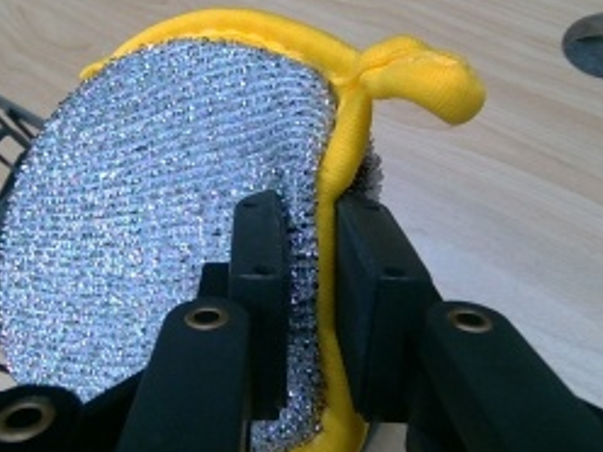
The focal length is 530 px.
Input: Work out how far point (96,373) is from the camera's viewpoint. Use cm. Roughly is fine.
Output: Approx. 12 cm.
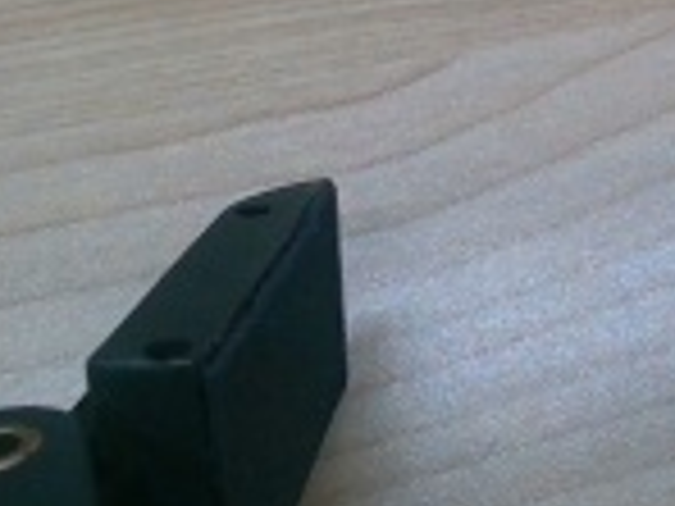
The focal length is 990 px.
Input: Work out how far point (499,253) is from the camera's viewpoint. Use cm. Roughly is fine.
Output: Approx. 12 cm.
